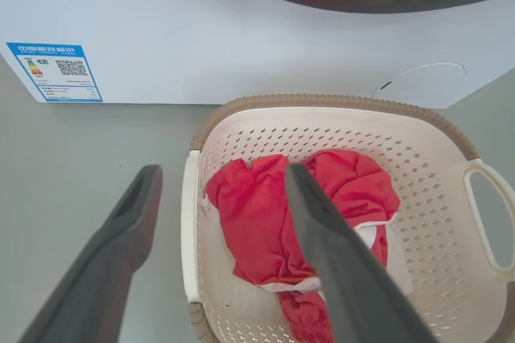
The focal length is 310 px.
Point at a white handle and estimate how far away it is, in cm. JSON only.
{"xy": [192, 164], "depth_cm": 26.8}
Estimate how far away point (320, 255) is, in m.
0.075
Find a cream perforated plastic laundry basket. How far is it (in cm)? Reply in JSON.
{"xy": [467, 297], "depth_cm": 28.9}
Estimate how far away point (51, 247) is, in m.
0.345
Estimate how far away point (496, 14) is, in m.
0.283
